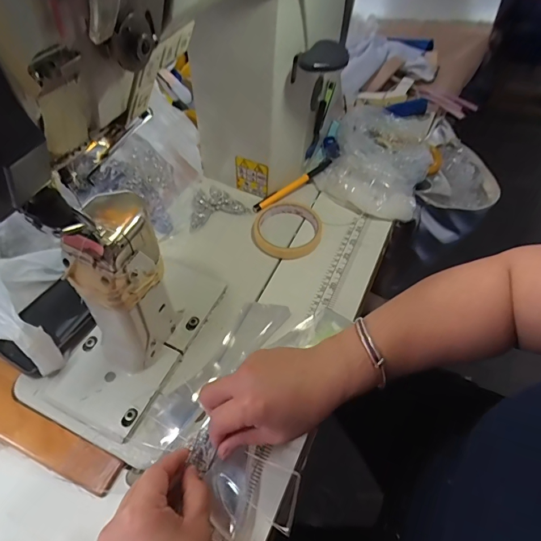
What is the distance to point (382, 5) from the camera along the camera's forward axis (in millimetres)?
1264

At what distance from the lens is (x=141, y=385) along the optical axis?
40.1 cm

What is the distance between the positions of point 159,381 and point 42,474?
0.426 feet

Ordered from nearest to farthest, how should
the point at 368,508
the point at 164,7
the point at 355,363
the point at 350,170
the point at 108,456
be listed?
the point at 164,7
the point at 355,363
the point at 108,456
the point at 350,170
the point at 368,508

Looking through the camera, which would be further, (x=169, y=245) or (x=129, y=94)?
(x=169, y=245)

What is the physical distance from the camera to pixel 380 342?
12.85 inches

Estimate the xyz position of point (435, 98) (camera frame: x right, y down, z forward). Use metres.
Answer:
(0.297, -0.310, 0.719)

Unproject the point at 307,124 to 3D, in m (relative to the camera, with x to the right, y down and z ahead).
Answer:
(0.050, -0.200, 0.546)

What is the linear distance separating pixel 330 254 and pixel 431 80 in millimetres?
508

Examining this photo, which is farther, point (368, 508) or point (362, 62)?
point (368, 508)

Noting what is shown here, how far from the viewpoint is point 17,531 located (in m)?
0.344

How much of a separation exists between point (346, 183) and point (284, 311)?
20.8 cm

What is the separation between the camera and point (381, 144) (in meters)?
0.612

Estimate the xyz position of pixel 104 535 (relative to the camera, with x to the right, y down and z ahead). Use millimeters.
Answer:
(-107, 170, 256)

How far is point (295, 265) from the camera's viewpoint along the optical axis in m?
0.499

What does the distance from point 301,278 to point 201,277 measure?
12.2 centimetres

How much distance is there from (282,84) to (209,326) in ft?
0.933

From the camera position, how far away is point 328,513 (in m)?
0.960

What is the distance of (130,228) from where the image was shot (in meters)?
0.309

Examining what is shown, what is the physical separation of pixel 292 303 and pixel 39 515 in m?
0.308

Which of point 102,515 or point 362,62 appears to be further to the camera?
point 362,62

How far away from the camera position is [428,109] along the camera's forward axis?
28.16 inches

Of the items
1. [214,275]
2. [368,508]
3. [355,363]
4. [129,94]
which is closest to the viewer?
[129,94]
